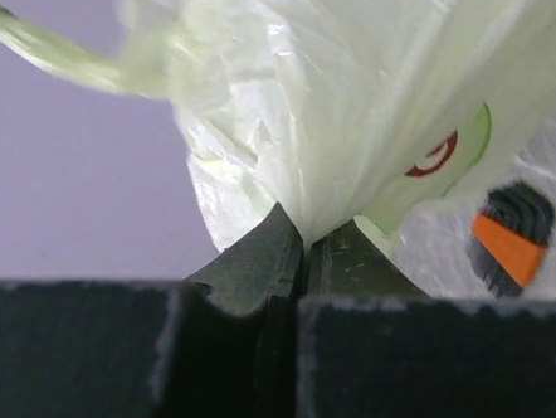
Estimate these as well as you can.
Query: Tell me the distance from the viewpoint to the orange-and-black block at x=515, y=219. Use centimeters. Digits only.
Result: 33.3
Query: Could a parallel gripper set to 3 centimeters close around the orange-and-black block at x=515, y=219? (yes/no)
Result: No
